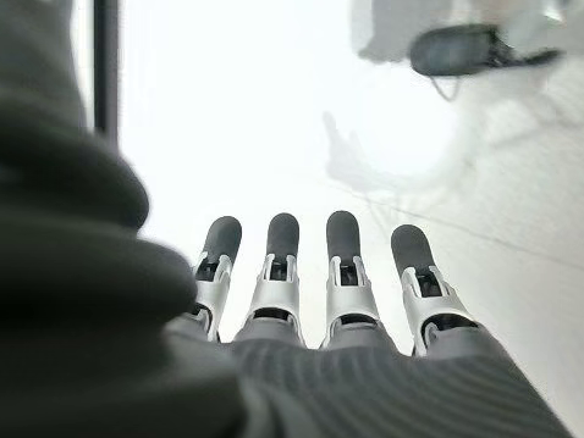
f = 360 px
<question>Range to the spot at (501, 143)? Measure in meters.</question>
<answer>0.506 m</answer>
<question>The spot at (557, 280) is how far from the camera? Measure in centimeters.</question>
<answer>53.2 cm</answer>
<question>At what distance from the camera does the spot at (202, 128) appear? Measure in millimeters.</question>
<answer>613 mm</answer>
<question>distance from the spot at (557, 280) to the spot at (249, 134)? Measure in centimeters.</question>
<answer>50.9 cm</answer>
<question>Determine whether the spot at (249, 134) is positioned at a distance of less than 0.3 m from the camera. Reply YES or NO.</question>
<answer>NO</answer>
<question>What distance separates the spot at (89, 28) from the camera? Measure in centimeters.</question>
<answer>54.3 cm</answer>
